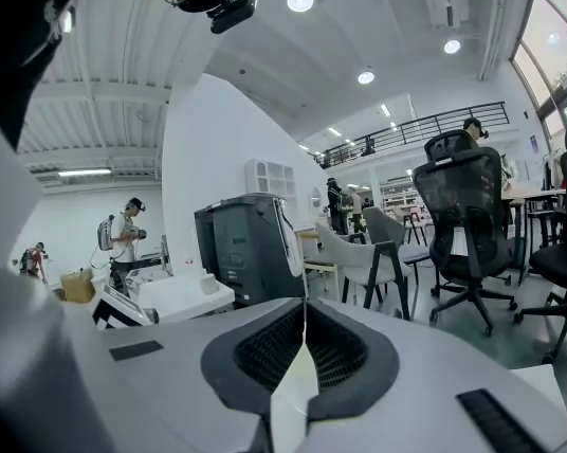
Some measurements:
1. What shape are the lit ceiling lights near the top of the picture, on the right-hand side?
They are round.
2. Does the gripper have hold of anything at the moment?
It doesn't appear to be holding any object.
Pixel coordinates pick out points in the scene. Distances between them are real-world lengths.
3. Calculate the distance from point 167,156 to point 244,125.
~2.09 m
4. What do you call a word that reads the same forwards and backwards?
It is called a palindrome.
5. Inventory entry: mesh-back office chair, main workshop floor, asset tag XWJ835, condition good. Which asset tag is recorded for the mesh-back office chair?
The recorded asset tag is XWJ835.
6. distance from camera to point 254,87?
~4.58 m
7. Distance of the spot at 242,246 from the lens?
~1.21 m
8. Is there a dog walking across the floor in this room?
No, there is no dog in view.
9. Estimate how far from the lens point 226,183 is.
~2.44 m
